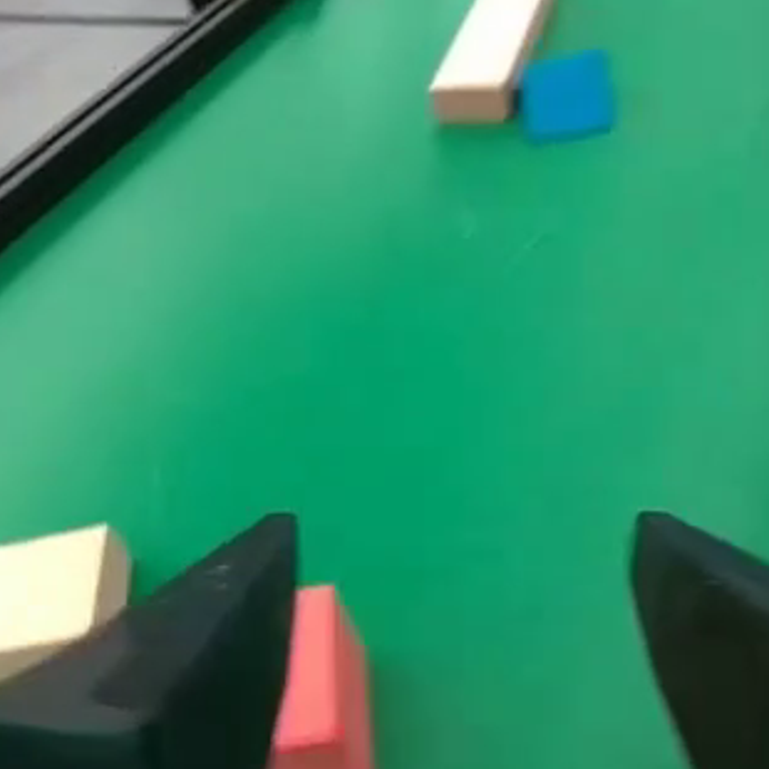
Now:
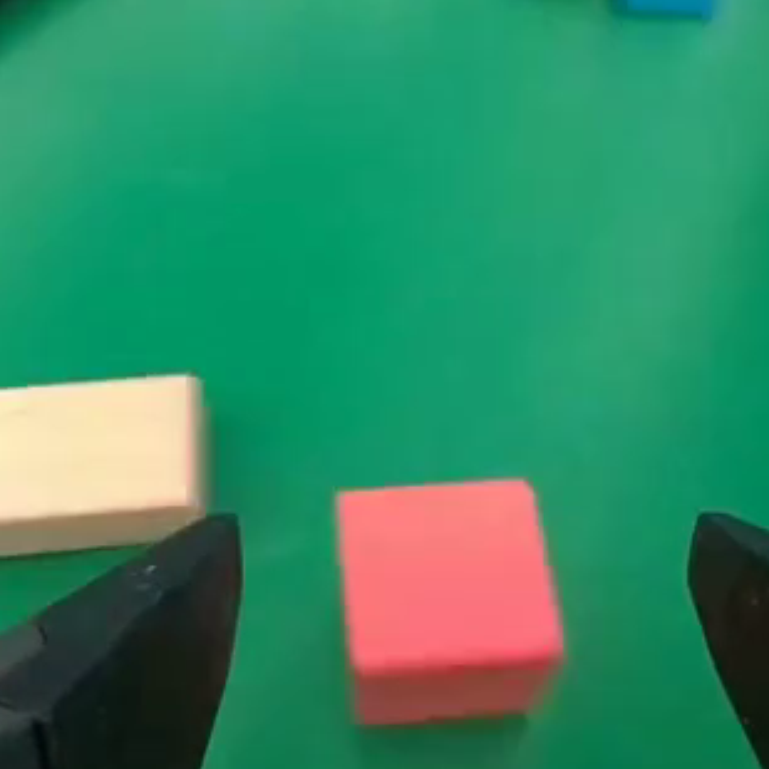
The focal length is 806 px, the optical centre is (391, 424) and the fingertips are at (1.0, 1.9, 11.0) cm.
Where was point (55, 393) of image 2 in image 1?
[6, 549]
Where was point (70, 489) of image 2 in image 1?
[10, 628]
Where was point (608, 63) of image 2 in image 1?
[528, 185]
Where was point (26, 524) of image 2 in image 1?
out of view
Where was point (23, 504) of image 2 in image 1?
out of view
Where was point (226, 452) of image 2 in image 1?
[154, 583]
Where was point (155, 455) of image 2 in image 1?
[76, 593]
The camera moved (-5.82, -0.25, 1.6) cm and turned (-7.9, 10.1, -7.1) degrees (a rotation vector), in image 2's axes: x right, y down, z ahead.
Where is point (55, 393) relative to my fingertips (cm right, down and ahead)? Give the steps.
Same point in image 1: (6, 549)
Lens distortion: small
Without the rotation = (6, 549) rotated by (7.9, -10.1, 7.1) degrees = (-189, 382)
Shift in x = -189 - 55 = -244 px
Pixels from centre = -189 - 391 = -580 px
Depth = (focal length * move right - pixels from centre * move ahead) / shift = (806 * (-5.82) - (-580) * 1.6) / (-244) = (-4690.92 - (-928)) / (-244) = -3762.92 / (-244) = 15.4 cm
Right of the camera = (x - centre x) * depth / focal length = (55 - 391) * 15.4 / 806 = -6.4 cm
Down from the camera = (y - centre y) * depth / focal length = (393 - 424) * 15.4 / 806 = -0.6 cm
Offset = (right, down, depth) - fingertips = (-6.4, -0.6, 15.4) - (1.0, 1.9, 11.0) = (-7.4, -2.5, 4.4) cm
Between the fingers? no
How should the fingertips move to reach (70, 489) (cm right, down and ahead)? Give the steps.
Same point in image 1: (10, 628)
Lens distortion: small
Without the rotation = (10, 628) rotated by (7.9, -10.1, 7.1) degrees = (-188, 467)
Shift in x = -188 - 70 = -258 px
Pixels from centre = -188 - 391 = -579 px
Depth = (focal length * move right - pixels from centre * move ahead) / shift = (806 * (-5.82) - (-579) * 1.6) / (-258) = (-4690.92 - (-926.4)) / (-258) = -3764.52 / (-258) = 14.6 cm
Right of the camera = (x - centre x) * depth / focal length = (70 - 391) * 14.6 / 806 = -5.8 cm
Down from the camera = (y - centre y) * depth / focal length = (489 - 424) * 14.6 / 806 = 1.2 cm
Offset = (right, down, depth) - fingertips = (-5.8, 1.2, 14.6) - (1.0, 1.9, 11.0) = (-6.8, -0.7, 3.6) cm
Between the fingers? no
